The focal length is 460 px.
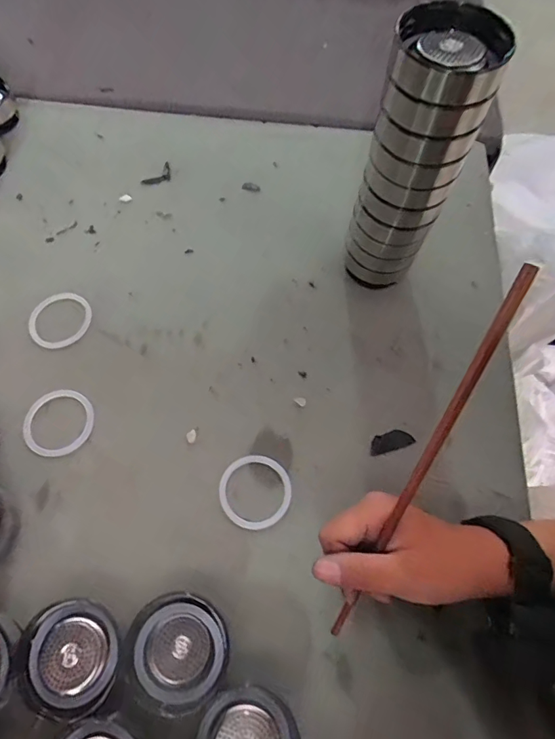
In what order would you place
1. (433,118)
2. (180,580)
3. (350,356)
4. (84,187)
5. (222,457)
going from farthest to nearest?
(84,187)
(350,356)
(222,457)
(180,580)
(433,118)

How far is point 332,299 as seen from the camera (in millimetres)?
432

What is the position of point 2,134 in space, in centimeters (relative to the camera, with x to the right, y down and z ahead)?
(-30.6, -26.2, 50.0)

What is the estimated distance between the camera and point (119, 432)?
1.235 feet

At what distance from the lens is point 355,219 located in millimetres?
380

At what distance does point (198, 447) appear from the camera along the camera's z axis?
374mm

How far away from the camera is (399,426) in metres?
0.39

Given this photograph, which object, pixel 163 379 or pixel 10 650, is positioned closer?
pixel 10 650

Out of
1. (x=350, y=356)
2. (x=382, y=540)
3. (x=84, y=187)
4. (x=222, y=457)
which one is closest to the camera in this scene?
(x=382, y=540)

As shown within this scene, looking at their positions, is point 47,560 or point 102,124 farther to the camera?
point 102,124

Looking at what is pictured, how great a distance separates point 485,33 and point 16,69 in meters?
0.53

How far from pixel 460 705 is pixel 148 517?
0.24m

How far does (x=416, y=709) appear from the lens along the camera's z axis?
1.018ft

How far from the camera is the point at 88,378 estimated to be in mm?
392

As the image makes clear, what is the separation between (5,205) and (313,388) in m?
0.36

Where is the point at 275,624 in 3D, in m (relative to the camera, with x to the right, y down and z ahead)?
(-0.002, 0.177, 0.326)

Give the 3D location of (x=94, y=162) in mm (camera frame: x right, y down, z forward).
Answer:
(-196, -222, 484)

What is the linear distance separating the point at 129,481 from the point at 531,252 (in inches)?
19.78

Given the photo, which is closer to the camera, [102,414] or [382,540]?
[382,540]

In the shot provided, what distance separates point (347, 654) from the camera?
32.0 centimetres

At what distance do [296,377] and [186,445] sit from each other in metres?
0.11

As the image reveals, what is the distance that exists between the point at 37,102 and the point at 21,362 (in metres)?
0.32

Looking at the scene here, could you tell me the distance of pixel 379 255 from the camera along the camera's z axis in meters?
0.38
